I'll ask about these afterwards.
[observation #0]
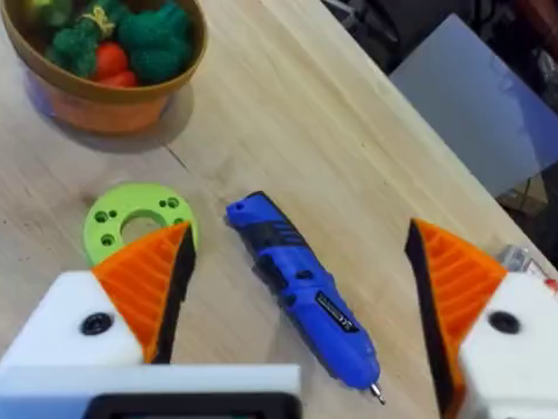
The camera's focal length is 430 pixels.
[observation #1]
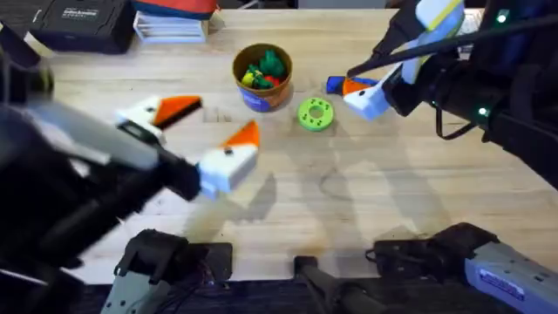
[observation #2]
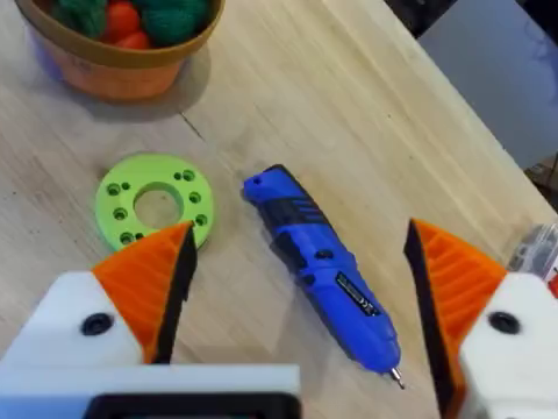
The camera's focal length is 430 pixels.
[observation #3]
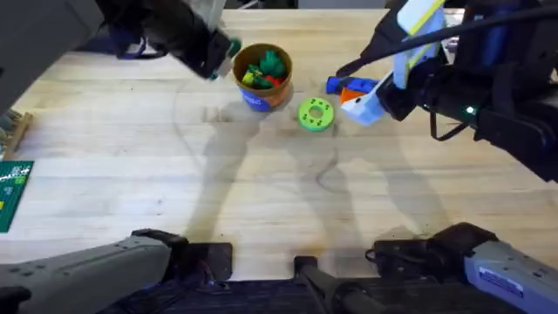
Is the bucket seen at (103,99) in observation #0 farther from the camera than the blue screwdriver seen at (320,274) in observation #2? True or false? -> False.
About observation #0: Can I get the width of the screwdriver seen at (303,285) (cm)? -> 5.2 centimeters.
